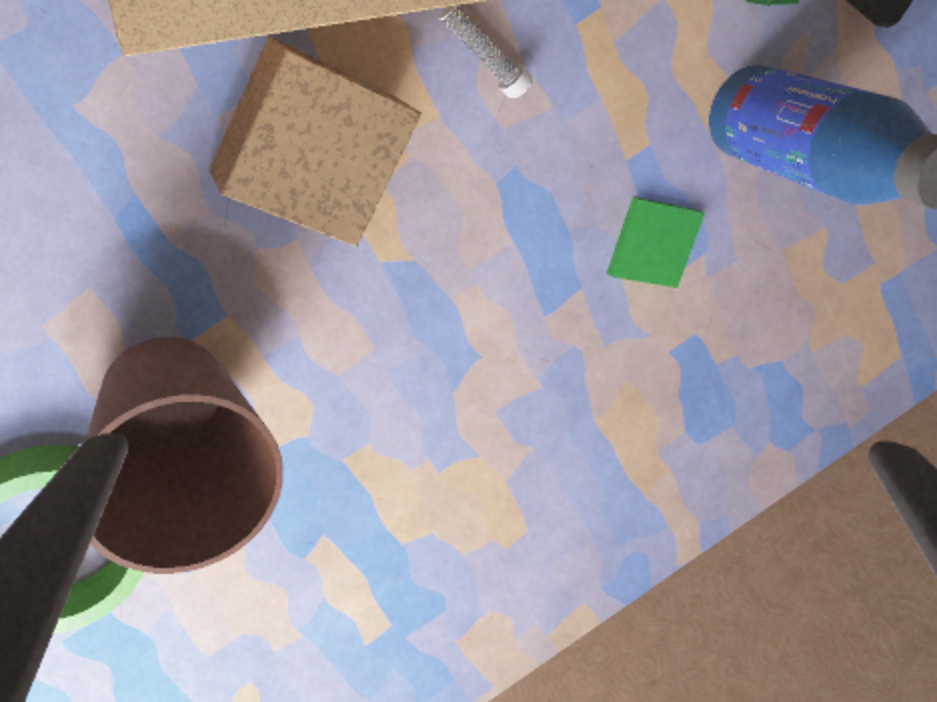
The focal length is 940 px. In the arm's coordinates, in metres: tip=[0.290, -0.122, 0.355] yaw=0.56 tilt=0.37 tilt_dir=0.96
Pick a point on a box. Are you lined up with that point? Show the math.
Box: pixel (313, 143)
Where the gripper would land: (207, 71)
Error right in the picture ≈ 0.037 m
Error up in the picture ≈ -0.026 m
Picture right, in the arm's axes = (cos(yaw), sin(yaw)) = (cos(0.56), sin(0.56)) = (0.847, 0.531)
Picture up, in the arm's axes = (-sin(yaw), cos(yaw)) = (-0.531, 0.847)
Move = error right * picture right + error up * picture up = 0.037 * (0.847, 0.531) + (-0.026) * (-0.531, 0.847) = (0.045, -0.002) m
New position = tip + move = (0.290, -0.122) + (0.045, -0.002) = (0.335, -0.124) m
Distance to move = sqrt(0.045^2 + (-0.002)^2) = 0.045 m
Lined up (within 0.02 m)? 0.045 >= 0.02, so no
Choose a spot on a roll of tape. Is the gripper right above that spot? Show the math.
Roll of tape: pixel (5, 485)
Where the gripper would land: (207, 71)
Error right in the picture ≈ -0.109 m
Error up in the picture ≈ -0.177 m
Picture right, in the arm's axes = (cos(yaw), sin(yaw)) = (cos(0.56), sin(0.56)) = (0.847, 0.531)
Picture up, in the arm's axes = (-sin(yaw), cos(yaw)) = (-0.531, 0.847)
Move = error right * picture right + error up * picture up = -0.109 * (0.847, 0.531) + (-0.177) * (-0.531, 0.847) = (0.002, -0.208) m
New position = tip + move = (0.290, -0.122) + (0.002, -0.208) = (0.292, -0.330) m
Distance to move = sqrt(0.002^2 + (-0.208)^2) = 0.208 m
Lined up (within 0.02 m)? 0.208 >= 0.02, so no
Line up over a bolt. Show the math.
Bolt: pixel (487, 53)
Where the gripper would land: (207, 71)
Error right in the picture ≈ 0.129 m
Error up in the picture ≈ 0.003 m
Picture right, in the arm's axes = (cos(yaw), sin(yaw)) = (cos(0.56), sin(0.56)) = (0.847, 0.531)
Picture up, in the arm's axes = (-sin(yaw), cos(yaw)) = (-0.531, 0.847)
Move = error right * picture right + error up * picture up = 0.129 * (0.847, 0.531) + 0.003 * (-0.531, 0.847) = (0.108, 0.071) m
New position = tip + move = (0.290, -0.122) + (0.108, 0.071) = (0.398, -0.051) m
Distance to move = sqrt(0.108^2 + 0.071^2) = 0.129 m
Already lined up (within 0.02 m)? 0.129 >= 0.02, so no
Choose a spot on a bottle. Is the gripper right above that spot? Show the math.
Bottle: pixel (837, 139)
Where the gripper would land: (207, 71)
Error right in the picture ≈ 0.266 m
Error up in the picture ≈ -0.031 m
Picture right, in the arm's axes = (cos(yaw), sin(yaw)) = (cos(0.56), sin(0.56)) = (0.847, 0.531)
Picture up, in the arm's axes = (-sin(yaw), cos(yaw)) = (-0.531, 0.847)
Move = error right * picture right + error up * picture up = 0.266 * (0.847, 0.531) + (-0.031) * (-0.531, 0.847) = (0.242, 0.115) m
New position = tip + move = (0.290, -0.122) + (0.242, 0.115) = (0.532, -0.007) m
Distance to move = sqrt(0.242^2 + 0.115^2) = 0.268 m
Lined up (within 0.02 m)? 0.268 >= 0.02, so no
